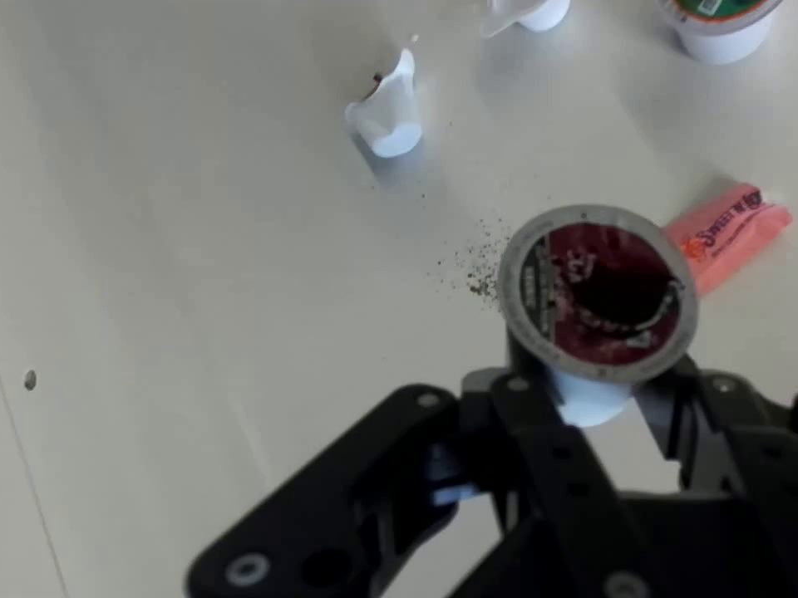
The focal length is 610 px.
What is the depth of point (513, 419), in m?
0.113
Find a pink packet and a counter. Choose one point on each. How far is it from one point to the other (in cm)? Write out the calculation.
Pink packet: at (729, 237), depth ≈ 24.8 cm
Counter: at (185, 266), depth ≈ 37.1 cm
Difference across the image ≈ 27.9 cm
Depth difference = 37.1 − 24.8 = 12.3 cm
Total distance = √(difference across the image² + depth difference²) = √(27.9² + 12.3²) = 30.5 cm
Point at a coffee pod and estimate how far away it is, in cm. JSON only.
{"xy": [597, 306], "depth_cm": 14.7}
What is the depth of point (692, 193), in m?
0.261
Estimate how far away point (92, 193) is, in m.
0.405
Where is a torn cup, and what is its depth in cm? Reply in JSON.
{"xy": [388, 117], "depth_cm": 29.6}
